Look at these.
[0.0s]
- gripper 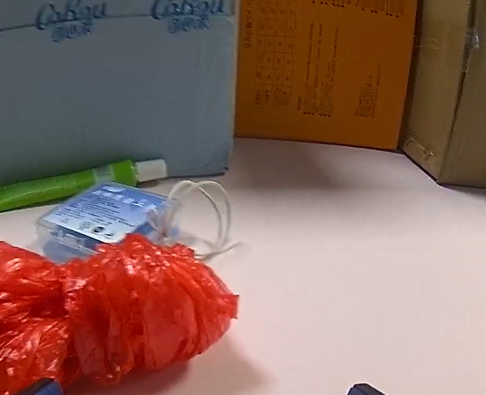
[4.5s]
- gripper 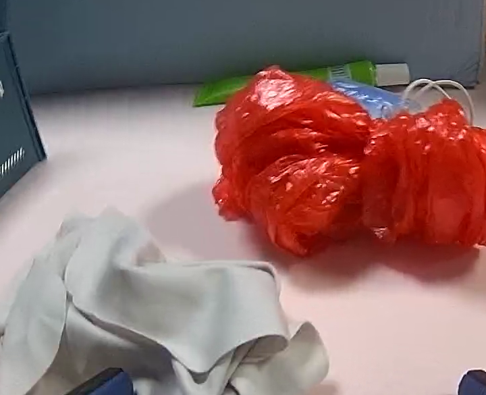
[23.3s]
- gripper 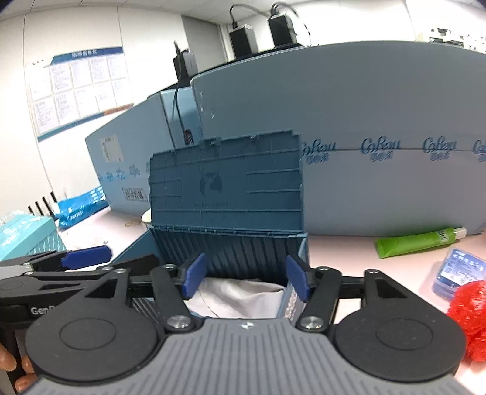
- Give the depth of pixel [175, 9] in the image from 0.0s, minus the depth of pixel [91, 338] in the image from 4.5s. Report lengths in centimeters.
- 15.6 centimeters
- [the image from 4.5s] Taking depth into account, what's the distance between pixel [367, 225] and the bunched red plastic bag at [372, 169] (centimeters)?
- about 2.4 centimeters
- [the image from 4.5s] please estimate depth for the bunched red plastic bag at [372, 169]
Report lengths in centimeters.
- about 19.4 centimeters
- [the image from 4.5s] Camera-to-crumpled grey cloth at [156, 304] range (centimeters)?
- about 16.1 centimeters
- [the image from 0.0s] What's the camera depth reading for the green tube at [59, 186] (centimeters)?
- about 32.6 centimeters
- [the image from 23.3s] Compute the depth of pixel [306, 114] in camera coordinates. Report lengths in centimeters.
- about 27.1 centimeters
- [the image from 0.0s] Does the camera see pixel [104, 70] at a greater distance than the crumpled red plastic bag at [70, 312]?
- yes
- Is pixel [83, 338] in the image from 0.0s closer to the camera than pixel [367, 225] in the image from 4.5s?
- yes
